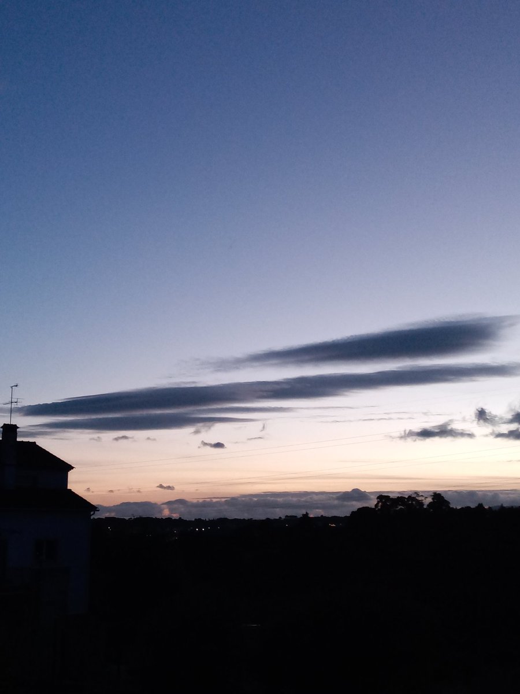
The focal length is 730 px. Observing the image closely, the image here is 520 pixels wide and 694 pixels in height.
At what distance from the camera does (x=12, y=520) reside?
32.5 m

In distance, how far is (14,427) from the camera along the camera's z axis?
33656 mm

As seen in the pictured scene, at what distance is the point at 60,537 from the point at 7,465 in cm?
423

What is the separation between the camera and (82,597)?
34688mm

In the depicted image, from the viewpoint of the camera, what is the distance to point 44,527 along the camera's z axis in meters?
33.6

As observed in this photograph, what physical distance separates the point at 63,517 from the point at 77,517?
2.48ft

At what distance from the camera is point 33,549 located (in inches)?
1304

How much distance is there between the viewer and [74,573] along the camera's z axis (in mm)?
34250

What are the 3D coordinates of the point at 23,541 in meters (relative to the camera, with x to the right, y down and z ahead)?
(-10.62, 8.72, 32.81)

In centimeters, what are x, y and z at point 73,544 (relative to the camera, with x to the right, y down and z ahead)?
(-889, 939, 3472)

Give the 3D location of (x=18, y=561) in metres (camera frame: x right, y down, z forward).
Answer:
(-10.74, 9.55, 32.47)

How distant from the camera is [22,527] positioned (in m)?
32.8

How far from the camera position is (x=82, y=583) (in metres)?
34.7

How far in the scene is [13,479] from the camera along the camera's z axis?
33.8 metres
